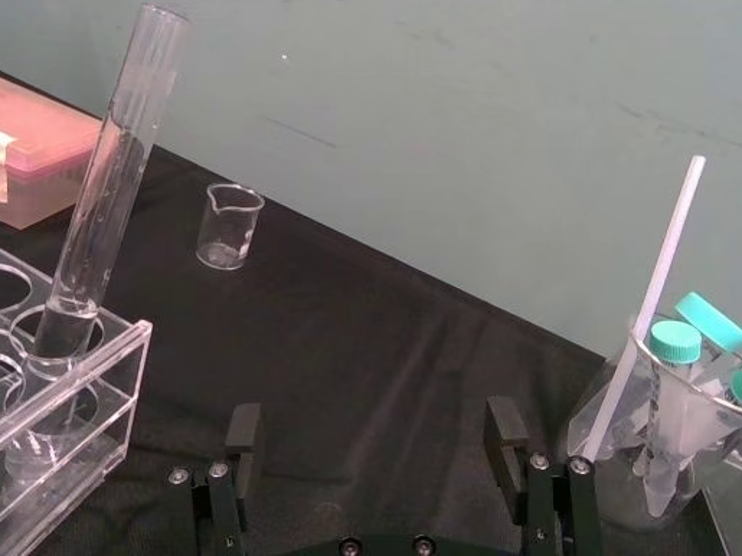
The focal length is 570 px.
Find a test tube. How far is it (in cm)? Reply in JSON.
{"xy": [157, 41], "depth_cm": 18.1}
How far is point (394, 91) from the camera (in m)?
0.72
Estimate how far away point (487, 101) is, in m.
0.69
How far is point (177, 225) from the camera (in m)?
0.42
